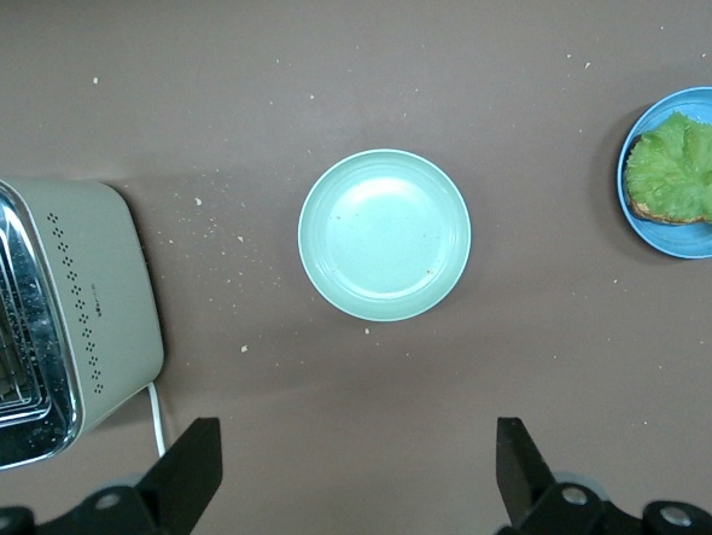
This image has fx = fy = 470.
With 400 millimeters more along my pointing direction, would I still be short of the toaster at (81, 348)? No.
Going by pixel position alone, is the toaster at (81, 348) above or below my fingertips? Above.
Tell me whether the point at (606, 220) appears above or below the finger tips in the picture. Above.
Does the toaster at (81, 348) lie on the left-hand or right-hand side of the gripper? Left.
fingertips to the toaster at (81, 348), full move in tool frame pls Left by 259 millimeters, down by 44 millimeters, forward by 237 millimeters.
